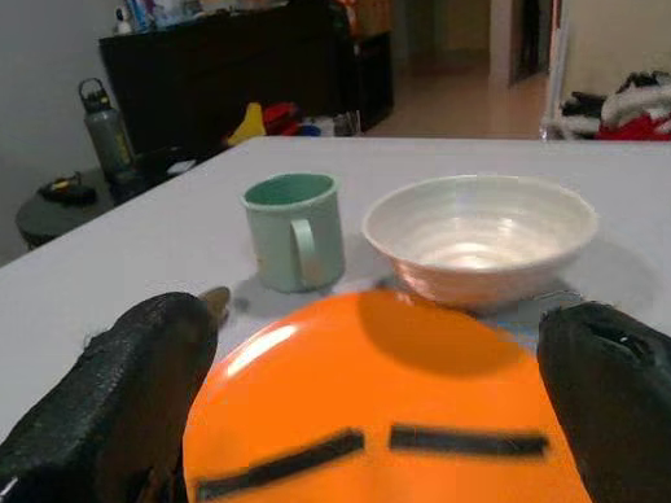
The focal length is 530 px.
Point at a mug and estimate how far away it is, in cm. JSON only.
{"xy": [289, 208], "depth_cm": 39.6}
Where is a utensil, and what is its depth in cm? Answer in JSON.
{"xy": [470, 241], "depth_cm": 43.3}
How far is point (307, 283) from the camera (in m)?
0.420
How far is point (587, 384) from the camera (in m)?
0.083
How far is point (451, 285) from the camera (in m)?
0.340
